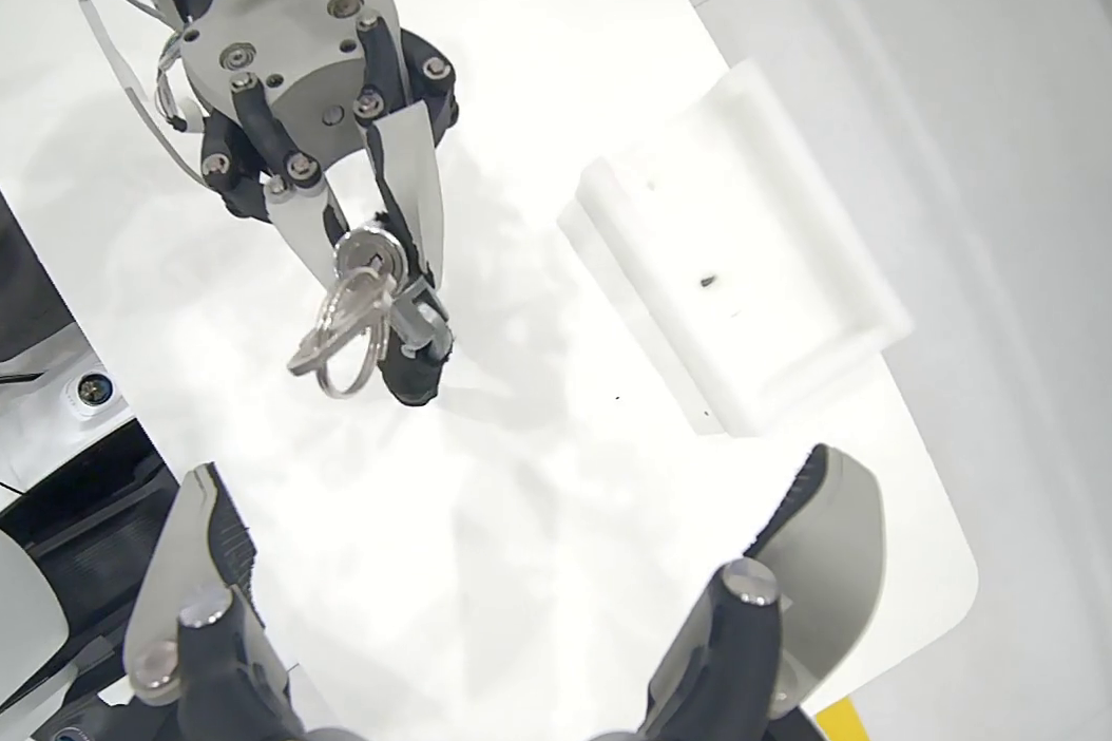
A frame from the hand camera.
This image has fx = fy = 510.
From this photo, how wide is the white tray, in centimetres?
20 cm

How far does the camera sit from the bench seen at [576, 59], in centimetres?
41 cm

